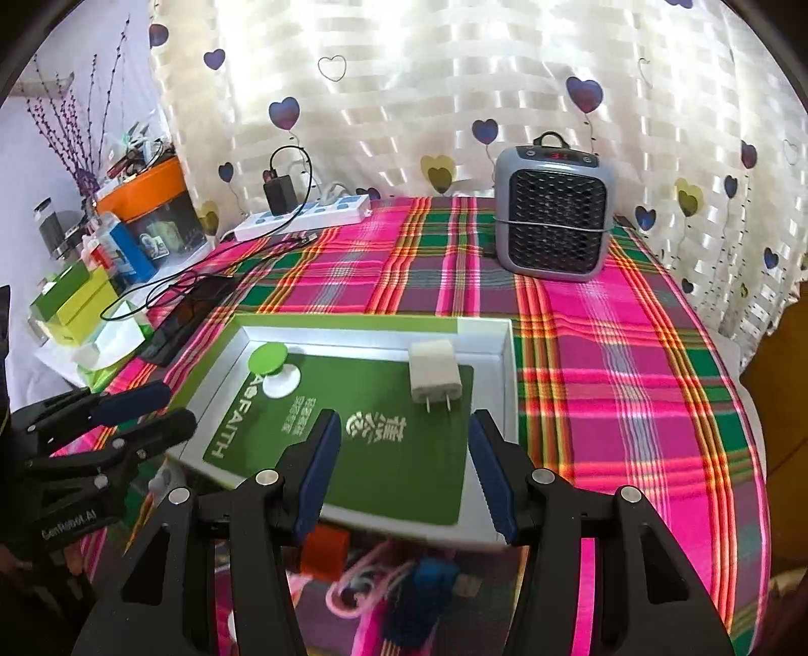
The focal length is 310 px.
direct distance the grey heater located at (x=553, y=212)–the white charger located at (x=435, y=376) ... 7 inches
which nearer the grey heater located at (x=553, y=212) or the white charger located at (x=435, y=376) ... the white charger
